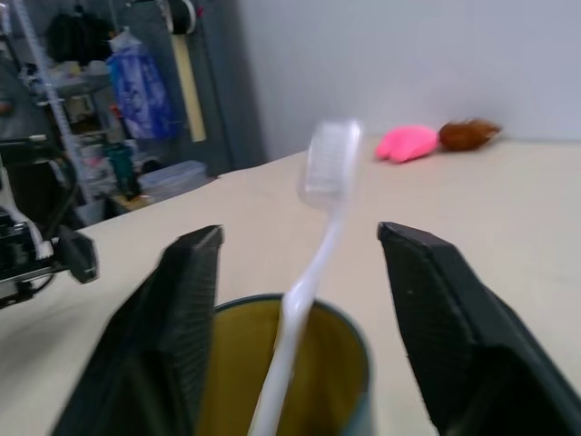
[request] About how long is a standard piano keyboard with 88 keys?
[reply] About 1.2 meters
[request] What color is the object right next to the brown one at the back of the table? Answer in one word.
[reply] Pink
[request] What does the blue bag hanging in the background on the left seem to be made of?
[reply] It seems to be made of thin plastic.
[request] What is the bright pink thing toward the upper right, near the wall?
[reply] It is a small, rounded pink object that looks like a soft toy.
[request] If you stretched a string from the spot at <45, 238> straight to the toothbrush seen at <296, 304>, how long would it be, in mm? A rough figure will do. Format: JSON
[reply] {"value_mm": 180}
